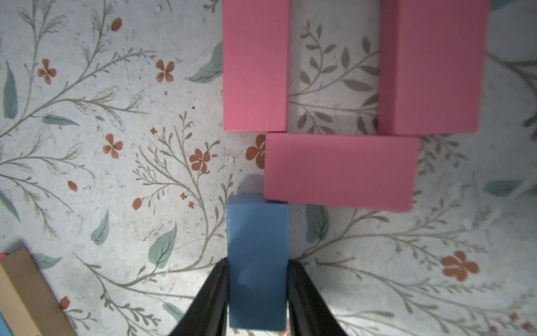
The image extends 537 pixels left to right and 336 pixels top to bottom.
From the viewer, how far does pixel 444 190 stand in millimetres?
85

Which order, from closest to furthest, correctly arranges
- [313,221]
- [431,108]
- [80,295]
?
[431,108], [313,221], [80,295]

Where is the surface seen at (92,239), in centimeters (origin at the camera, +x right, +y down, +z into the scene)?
(-11.3, 4.7, 12.7)

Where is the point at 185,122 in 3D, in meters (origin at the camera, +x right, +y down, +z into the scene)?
(-0.042, -0.022, 0.105)

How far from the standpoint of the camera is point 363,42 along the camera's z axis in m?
0.09

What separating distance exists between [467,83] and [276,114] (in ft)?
0.23

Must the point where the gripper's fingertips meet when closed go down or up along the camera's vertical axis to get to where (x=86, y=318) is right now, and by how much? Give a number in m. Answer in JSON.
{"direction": "down", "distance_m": 0.054}

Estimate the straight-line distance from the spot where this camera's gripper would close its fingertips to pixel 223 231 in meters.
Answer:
0.03

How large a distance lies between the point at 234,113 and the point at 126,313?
0.15m

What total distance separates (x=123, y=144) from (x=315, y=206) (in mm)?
117

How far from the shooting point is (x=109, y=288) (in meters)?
0.13

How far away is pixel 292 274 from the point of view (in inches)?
3.35

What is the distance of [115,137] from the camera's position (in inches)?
4.51

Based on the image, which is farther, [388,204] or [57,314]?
[57,314]

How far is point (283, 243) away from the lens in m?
0.09

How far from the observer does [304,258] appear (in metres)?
0.10

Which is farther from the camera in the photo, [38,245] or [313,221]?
[38,245]

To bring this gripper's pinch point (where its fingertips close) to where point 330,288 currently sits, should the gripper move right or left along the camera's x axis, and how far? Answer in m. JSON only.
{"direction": "right", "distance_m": 0.037}

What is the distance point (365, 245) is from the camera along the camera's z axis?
3.72 inches

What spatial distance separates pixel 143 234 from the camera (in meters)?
0.12

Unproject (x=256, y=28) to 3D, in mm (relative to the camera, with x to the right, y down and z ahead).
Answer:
(-2, -53, 79)

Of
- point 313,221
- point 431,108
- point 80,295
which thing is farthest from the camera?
point 80,295

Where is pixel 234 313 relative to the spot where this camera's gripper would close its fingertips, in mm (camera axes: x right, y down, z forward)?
(-13, 16, -4)

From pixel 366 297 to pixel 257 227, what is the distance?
6.8 centimetres

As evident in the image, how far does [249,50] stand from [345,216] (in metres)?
0.09
